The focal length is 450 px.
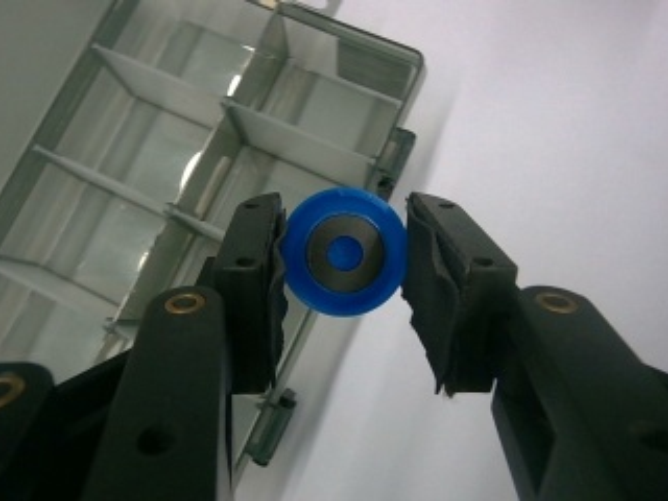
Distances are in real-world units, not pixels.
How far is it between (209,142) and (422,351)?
127 mm

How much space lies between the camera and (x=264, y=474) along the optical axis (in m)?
0.19

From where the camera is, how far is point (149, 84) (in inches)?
7.76

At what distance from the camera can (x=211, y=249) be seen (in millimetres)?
207

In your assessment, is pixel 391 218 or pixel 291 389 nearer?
pixel 391 218

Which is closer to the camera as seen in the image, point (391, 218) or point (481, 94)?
point (391, 218)

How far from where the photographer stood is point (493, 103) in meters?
0.22

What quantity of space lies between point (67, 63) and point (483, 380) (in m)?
0.24

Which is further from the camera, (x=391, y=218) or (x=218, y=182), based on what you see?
(x=218, y=182)

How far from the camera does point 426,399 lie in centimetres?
19.9

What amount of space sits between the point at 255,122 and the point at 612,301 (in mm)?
174

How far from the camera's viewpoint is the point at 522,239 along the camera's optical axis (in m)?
0.21

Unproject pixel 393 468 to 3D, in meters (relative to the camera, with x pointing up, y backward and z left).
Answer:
(-0.093, -0.194, -0.025)

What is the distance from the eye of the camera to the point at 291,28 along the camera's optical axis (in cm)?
19.7

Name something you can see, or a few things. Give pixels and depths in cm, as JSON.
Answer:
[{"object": "small blue round disc", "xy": [343, 251], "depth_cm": 9.6}]

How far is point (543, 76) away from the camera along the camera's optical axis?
22.4cm

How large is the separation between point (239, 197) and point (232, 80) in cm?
6.1

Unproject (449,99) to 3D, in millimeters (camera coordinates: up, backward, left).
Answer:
(73, -222, -56)
